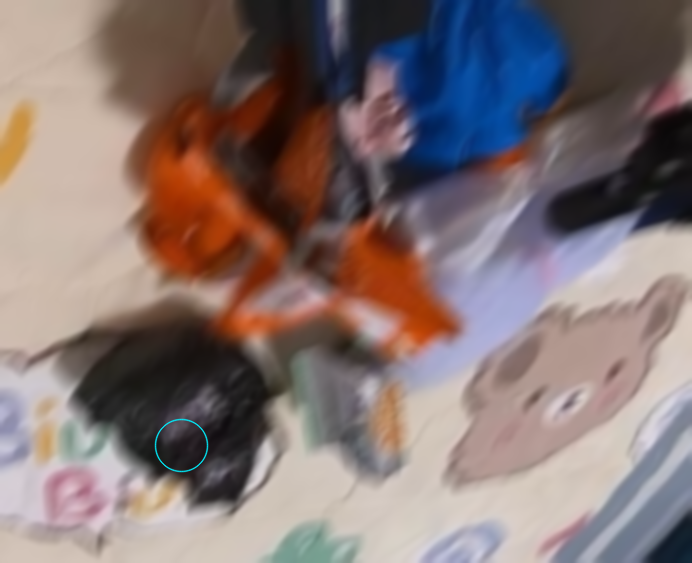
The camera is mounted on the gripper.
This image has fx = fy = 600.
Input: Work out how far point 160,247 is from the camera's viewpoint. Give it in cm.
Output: 20.0
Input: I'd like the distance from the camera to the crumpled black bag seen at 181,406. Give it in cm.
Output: 22.2
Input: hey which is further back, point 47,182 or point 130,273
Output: point 130,273
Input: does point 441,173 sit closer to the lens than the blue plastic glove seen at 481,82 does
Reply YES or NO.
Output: NO.
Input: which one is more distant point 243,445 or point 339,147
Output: point 243,445
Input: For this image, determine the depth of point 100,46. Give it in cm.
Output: 16.4
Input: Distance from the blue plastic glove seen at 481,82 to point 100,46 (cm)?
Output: 12.7
